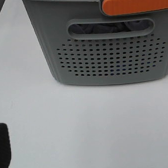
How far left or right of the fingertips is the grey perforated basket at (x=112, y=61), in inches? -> 0.6 inches right.
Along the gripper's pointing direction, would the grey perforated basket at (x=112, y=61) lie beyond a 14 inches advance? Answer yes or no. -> No.
